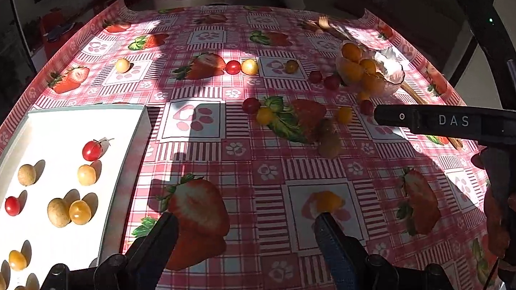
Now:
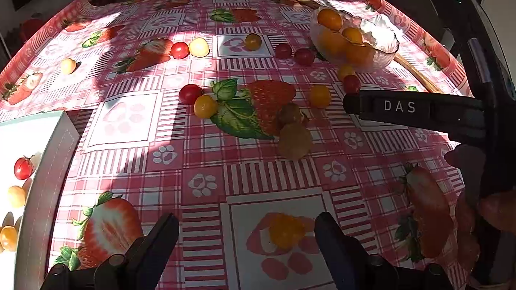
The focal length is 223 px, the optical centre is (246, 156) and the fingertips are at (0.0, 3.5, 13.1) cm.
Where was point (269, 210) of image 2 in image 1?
[314, 190]
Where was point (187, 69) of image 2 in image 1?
[241, 84]
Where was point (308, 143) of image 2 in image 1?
[338, 148]
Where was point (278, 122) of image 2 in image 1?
[316, 132]
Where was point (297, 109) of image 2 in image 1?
[331, 124]
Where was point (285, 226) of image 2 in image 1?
[326, 201]
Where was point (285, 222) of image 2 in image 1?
[325, 198]
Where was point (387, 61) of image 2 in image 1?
[394, 89]
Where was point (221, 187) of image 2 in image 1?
[281, 174]
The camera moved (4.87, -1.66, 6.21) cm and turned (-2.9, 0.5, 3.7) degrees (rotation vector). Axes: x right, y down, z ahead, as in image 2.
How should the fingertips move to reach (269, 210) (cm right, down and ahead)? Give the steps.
Same point in image 1: (314, 190)
Lens distortion: too large to triangulate
Depth ≈ 14.0 cm
Right of the camera = (x - centre x) * depth / focal length = (269 - 246) * 14.0 / 223 = 1.4 cm
Down from the camera = (y - centre y) * depth / focal length = (210 - 156) * 14.0 / 223 = 3.4 cm
Offset = (right, down, depth) - fingertips = (1.4, 3.4, 14.0) - (0.0, 3.5, 13.1) = (1.4, -0.1, 0.9) cm
Would closing now pinch that exact spot? maybe
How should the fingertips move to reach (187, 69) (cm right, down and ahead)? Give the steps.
Same point in image 1: (241, 84)
Lens distortion: too large to triangulate
Depth ≈ 22.6 cm
Right of the camera ≈ -6.5 cm
Down from the camera ≈ -9.5 cm
Offset = (right, down, depth) - fingertips = (-6.5, -9.5, 22.6) - (0.0, 3.5, 13.1) = (-6.5, -13.0, 9.5) cm
Would closing now pinch that exact spot? no
